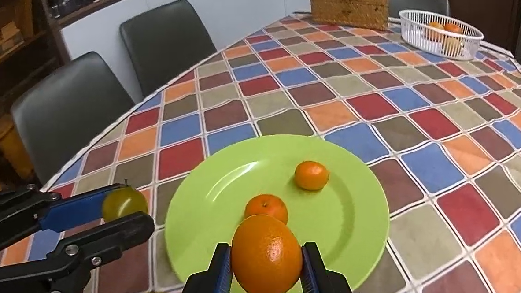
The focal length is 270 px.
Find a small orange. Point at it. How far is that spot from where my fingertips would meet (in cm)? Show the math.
Where the fingertips would meet: at (268, 252), depth ≈ 12.9 cm
Small orange: at (312, 174), depth ≈ 27.2 cm
Ahead = object depth − fingertip depth = 27.2 − 12.9 = 14.3 cm
Right of the fingertips ≈ 4.5 cm
Down from the fingertips ≈ -3.9 cm
Total distance = √(ahead² + right² + down²) = √(14.3² + 4.5² + (-3.9)²) = 15.5 cm
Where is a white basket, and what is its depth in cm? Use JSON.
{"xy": [444, 43], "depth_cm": 51.1}
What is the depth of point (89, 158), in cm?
40.7
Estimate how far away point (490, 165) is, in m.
0.28
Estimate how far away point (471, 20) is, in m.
1.40
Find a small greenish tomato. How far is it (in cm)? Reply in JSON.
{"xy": [123, 200], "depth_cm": 13.9}
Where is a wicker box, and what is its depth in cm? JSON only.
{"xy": [368, 11], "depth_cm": 68.2}
